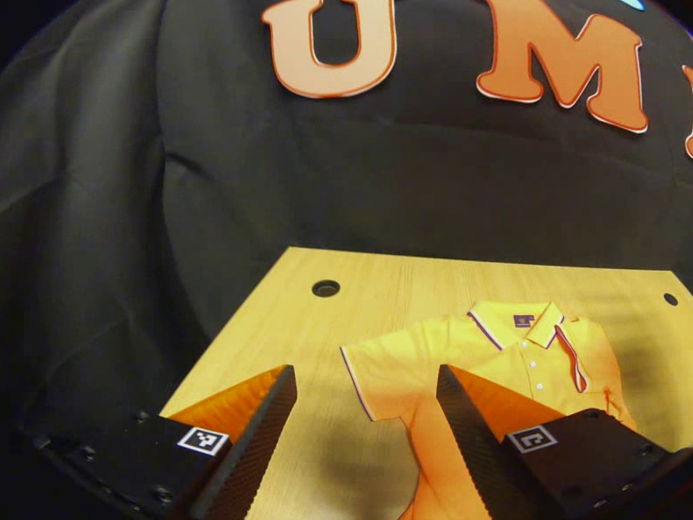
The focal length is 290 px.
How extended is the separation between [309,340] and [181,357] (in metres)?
0.52

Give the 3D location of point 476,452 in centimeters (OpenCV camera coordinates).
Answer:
(4.7, 8.4, 7.5)

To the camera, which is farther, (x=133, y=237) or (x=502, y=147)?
(x=133, y=237)

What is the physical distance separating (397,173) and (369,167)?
0.180ft

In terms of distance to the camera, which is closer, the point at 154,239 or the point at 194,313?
the point at 154,239

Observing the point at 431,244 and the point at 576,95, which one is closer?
the point at 576,95

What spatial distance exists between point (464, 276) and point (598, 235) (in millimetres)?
334

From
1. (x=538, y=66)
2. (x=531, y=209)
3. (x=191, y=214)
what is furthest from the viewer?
(x=191, y=214)

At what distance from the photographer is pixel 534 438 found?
0.06m

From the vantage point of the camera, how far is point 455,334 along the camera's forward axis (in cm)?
38.9

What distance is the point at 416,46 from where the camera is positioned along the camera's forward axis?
32.7 cm

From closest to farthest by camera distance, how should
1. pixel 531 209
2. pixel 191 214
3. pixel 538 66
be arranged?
pixel 538 66 < pixel 531 209 < pixel 191 214

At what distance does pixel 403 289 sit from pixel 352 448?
31.7 centimetres

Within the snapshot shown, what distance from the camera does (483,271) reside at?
1.712ft

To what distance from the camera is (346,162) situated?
51.0 cm

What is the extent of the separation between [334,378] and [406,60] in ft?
1.83

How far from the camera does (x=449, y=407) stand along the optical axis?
117 mm

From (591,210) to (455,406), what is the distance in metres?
0.56

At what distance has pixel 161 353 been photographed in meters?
0.58

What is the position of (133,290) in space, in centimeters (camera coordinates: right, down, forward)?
(-48.5, 8.2, 50.5)

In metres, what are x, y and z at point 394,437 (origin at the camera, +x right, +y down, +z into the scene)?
(0.049, 0.226, 0.254)

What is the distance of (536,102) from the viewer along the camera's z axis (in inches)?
13.12

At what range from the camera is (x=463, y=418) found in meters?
0.10
